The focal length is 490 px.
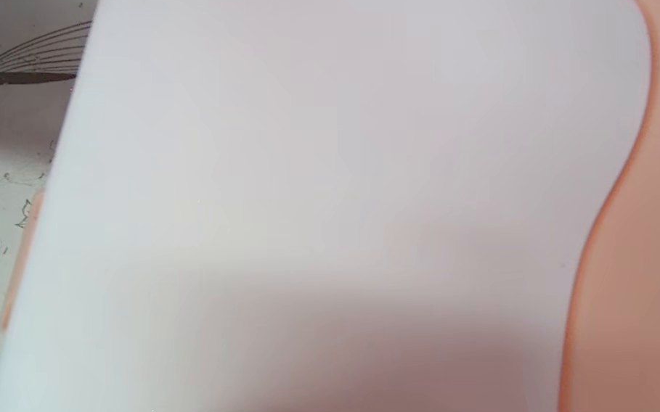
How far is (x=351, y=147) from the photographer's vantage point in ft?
0.37

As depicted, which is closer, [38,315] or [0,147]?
[38,315]

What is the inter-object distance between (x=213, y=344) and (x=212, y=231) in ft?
0.07

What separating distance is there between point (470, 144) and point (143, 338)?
3.28 inches

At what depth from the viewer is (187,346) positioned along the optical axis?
0.341ft

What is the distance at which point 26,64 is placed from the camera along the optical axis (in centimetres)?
28.9

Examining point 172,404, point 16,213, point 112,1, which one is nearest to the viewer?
point 172,404

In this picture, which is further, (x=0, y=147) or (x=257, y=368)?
(x=0, y=147)

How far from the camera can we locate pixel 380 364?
0.337 feet

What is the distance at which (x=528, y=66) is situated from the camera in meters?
0.12

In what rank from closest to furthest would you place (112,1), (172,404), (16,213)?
(172,404) → (112,1) → (16,213)

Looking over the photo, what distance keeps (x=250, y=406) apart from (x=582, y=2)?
11.6cm

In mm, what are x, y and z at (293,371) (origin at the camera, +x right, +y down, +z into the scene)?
(-8, 33, 103)

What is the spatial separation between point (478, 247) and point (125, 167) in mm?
81

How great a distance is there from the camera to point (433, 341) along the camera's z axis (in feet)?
0.34

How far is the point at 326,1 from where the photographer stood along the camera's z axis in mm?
121

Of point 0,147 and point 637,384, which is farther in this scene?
point 0,147

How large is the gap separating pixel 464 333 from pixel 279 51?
2.89 inches

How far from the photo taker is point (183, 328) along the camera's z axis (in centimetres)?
10.5

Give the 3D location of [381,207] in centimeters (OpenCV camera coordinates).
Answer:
(1.1, 0.1, 11.0)

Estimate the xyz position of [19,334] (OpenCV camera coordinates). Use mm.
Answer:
(-68, 26, 105)

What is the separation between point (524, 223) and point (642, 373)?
38 mm

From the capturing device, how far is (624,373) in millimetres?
102
